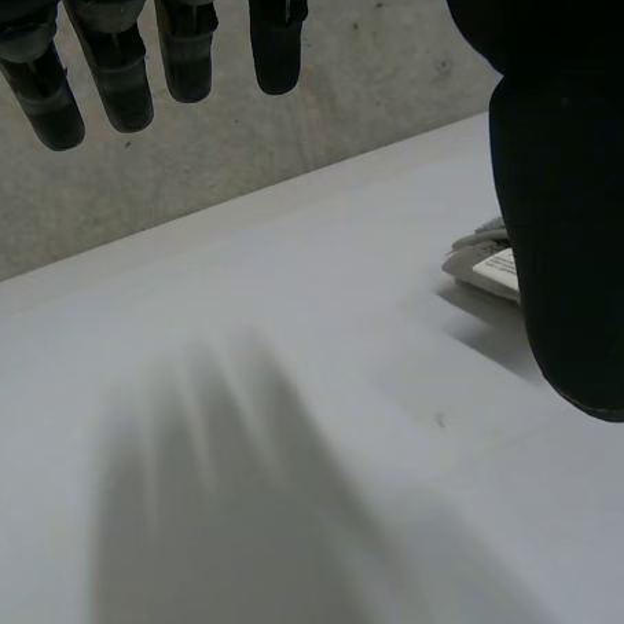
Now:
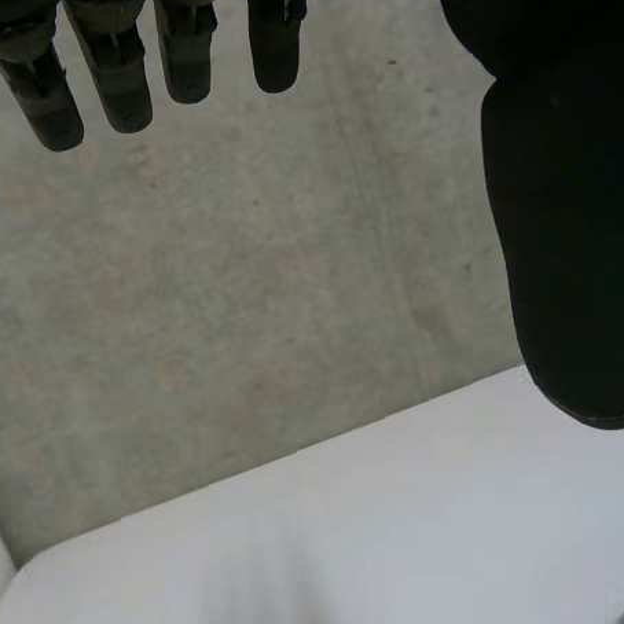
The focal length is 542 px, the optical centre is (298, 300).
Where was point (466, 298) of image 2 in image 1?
[353, 62]
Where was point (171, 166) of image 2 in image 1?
out of view
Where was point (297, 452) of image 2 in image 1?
[173, 221]
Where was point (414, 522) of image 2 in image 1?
[291, 248]
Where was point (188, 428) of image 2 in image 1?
[49, 189]
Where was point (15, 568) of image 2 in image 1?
out of view
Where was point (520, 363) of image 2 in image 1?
[403, 138]
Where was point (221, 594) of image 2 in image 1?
[86, 320]
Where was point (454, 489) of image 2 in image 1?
[332, 223]
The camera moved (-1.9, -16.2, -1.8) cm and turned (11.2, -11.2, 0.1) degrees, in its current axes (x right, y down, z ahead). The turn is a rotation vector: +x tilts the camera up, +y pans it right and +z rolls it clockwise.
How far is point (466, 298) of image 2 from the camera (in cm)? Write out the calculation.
In image 1: (353, 62)
Lens distortion: small
Corrected for the turn = (353, 62) rotated by (-11.2, 11.2, -0.1) degrees = (456, 173)
Shift in y = 173 - 298 = -125 px
Pixels from centre = 173 - 300 = -127 px
Depth = (focal length · move down - pixels from centre · move ahead) / shift = (542 · (-16.2) - (-127) · (-1.8)) / (-125) = (-8780.4 - 228.6) / (-125) = -9009 / (-125) = 72.1 cm
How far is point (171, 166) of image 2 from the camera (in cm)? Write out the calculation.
In image 1: out of view, so can't triangulate
Depth by eye ≈ 63.4 cm
